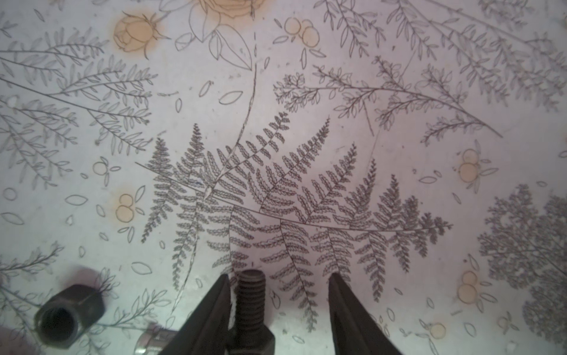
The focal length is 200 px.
Work out the vector from the gripper's fingertips to the black hex nut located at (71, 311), giving x, y, z in millimetres along the camera axes x forward, y left, z up.
(-6, 95, -7)
Can you work out the 3D position of the flat-lying black bolt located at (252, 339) relative to the camera? Please use x forward, y left, z up and give the numbers in millimetres.
(89, 12, -69)
